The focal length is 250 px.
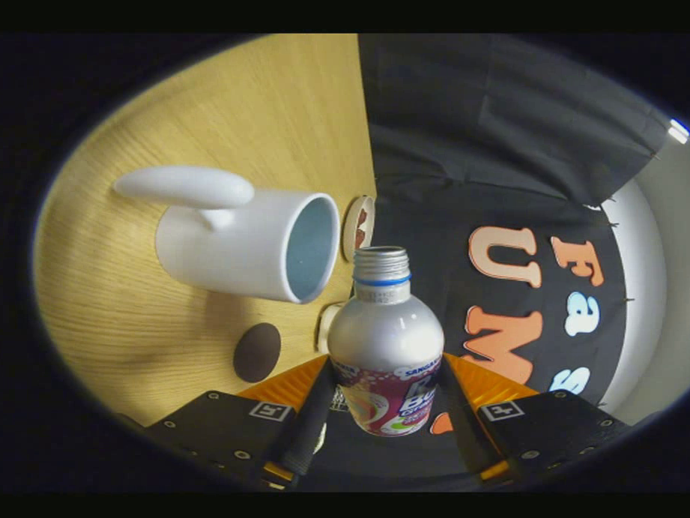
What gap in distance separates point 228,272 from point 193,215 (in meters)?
0.041

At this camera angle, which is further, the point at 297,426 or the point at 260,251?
the point at 260,251

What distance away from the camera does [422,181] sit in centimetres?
83.2

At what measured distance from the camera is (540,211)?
716 millimetres

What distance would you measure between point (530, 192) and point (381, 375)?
100.9cm

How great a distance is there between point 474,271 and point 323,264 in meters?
0.724

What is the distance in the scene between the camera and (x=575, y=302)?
0.593 m

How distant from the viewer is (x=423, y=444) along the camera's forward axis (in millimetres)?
570

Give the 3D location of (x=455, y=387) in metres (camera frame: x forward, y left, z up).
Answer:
(0.092, -0.050, -0.070)

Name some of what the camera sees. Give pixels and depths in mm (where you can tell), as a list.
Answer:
- white cup [235, 244]: 110 mm
- silver bottle [386, 345]: 102 mm
- black cloth wall [495, 181]
- dark round coaster [258, 351]: 286 mm
- wooden table [141, 315]

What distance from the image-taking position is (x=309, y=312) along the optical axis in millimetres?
440

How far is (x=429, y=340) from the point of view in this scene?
10.7 centimetres

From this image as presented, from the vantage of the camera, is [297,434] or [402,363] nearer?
[297,434]

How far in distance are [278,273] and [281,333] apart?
270 mm

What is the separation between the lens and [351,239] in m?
0.530

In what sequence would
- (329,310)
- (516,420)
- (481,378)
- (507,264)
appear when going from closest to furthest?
(516,420), (481,378), (329,310), (507,264)

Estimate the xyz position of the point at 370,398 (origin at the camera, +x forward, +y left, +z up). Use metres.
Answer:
(0.111, -0.011, -0.085)

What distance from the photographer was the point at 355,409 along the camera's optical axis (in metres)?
0.125
